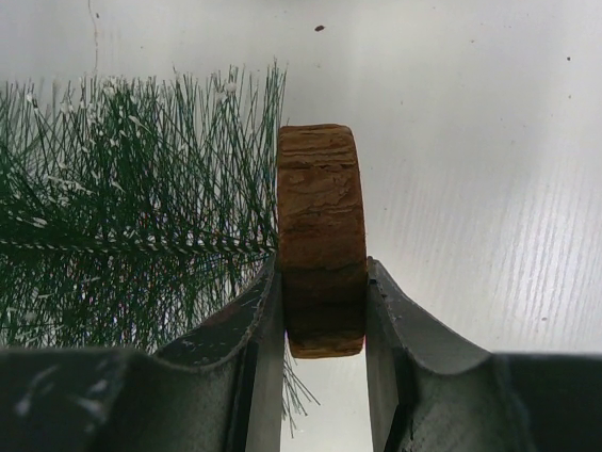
Q: How wide must the gripper open to fit around the round wooden disc? No need to be exact.
A: 25 mm
Q: Can u tell how long the round wooden disc is
No need to be exact.
A: 77 mm
Q: What's the camera depth reading for the round wooden disc? No need to be exact.
A: 124 mm
